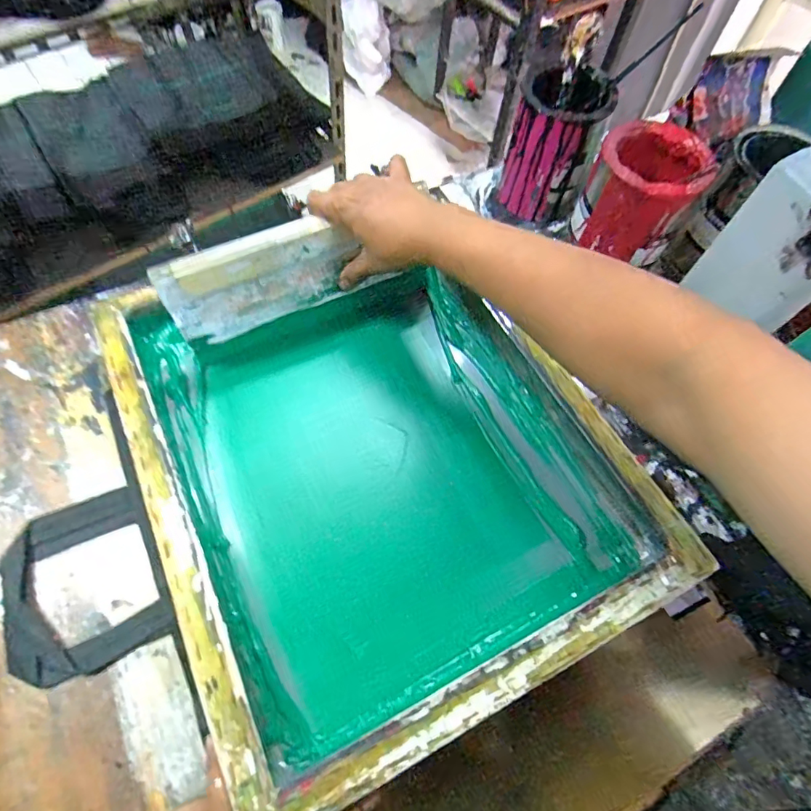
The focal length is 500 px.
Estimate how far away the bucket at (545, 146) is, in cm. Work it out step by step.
Edges: (585, 64), (536, 228)
Physical size ≈ 20.9 cm
Apparent size = √((585 − 536)² + (228 − 64)²) = 171 px
Distance from the camera = focal length × physical size ÷ apparent size = 500 × 20.9 ÷ 171 = 61.1 cm
